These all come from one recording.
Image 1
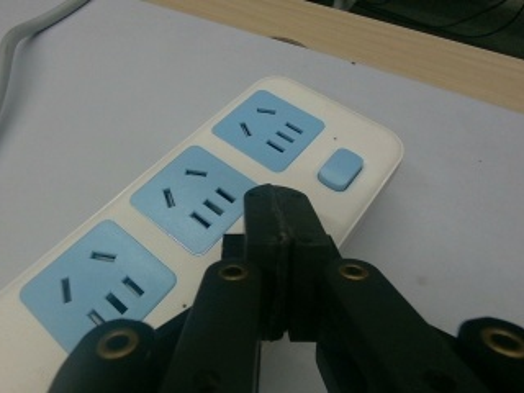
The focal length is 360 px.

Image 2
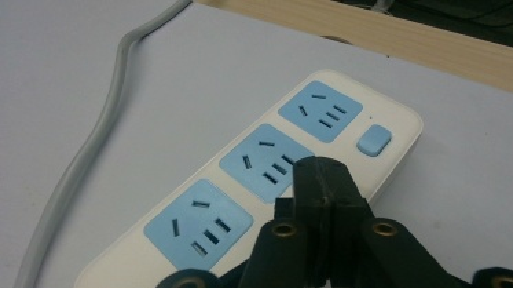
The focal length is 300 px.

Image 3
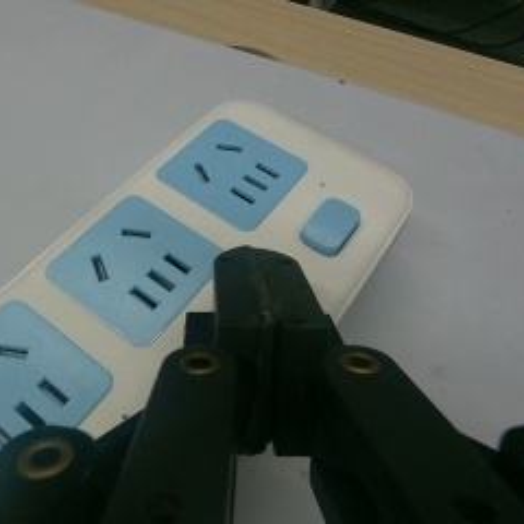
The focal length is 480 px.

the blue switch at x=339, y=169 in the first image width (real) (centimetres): 1.2
